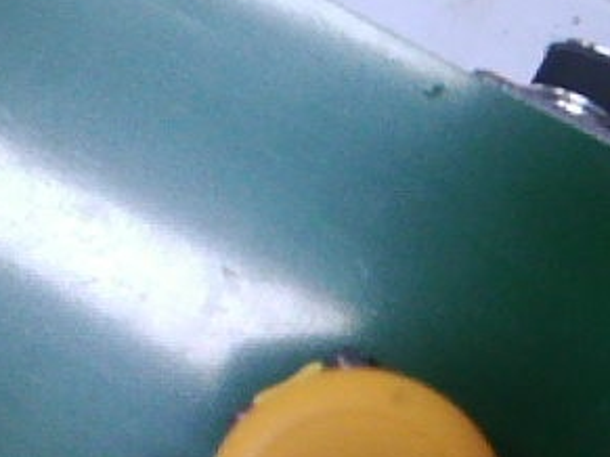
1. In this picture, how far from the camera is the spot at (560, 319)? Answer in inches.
7.9 inches.
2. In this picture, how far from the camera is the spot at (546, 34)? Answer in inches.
11.1 inches.
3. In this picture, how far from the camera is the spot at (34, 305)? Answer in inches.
8.0 inches.
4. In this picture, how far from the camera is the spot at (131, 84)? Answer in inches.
8.3 inches.
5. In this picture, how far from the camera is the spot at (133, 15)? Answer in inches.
8.3 inches.
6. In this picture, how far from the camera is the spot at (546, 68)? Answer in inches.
9.5 inches.
